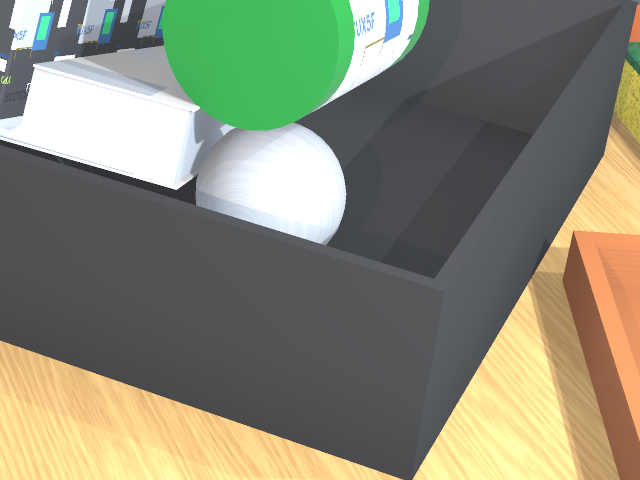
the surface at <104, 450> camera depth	54.7 centimeters
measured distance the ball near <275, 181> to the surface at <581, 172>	16.2 centimeters
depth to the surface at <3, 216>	56.5 centimeters
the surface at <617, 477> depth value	56.4 centimeters
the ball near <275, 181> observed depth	60.9 centimeters
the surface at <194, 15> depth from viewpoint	59.6 centimeters
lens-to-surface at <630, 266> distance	65.5 centimeters
